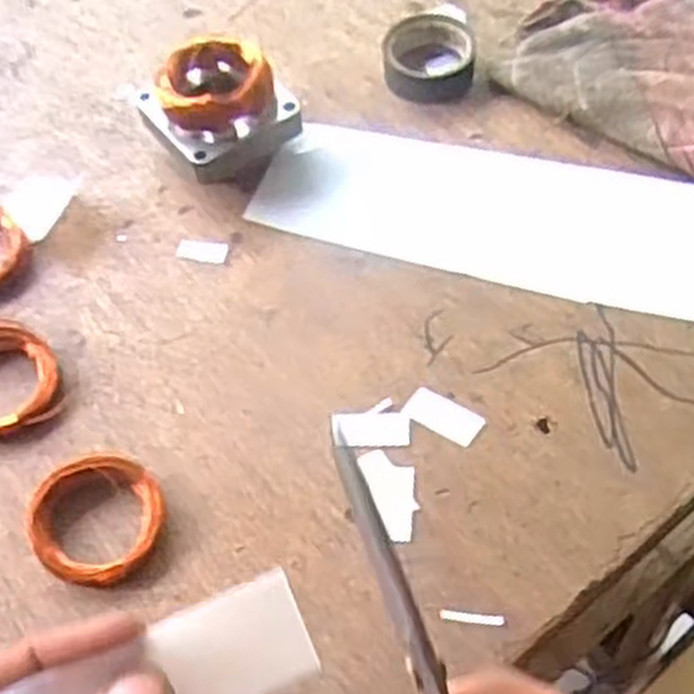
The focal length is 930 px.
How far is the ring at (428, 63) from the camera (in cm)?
48.1
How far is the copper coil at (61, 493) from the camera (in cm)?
36.0
